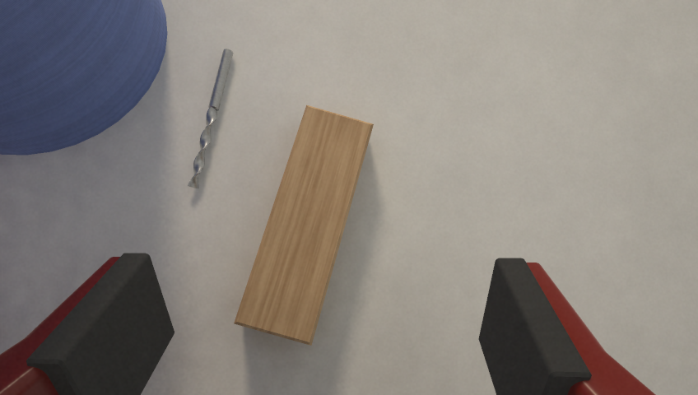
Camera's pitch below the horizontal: 76 degrees
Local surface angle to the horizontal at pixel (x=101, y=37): 90 degrees
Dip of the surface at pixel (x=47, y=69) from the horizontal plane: 90 degrees
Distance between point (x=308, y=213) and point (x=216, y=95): 5.3 centimeters
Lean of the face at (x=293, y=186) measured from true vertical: 90 degrees
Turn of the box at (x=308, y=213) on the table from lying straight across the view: 75 degrees
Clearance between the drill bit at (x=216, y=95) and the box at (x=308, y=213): 2.7 centimeters
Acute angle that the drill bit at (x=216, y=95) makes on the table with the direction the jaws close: 82 degrees
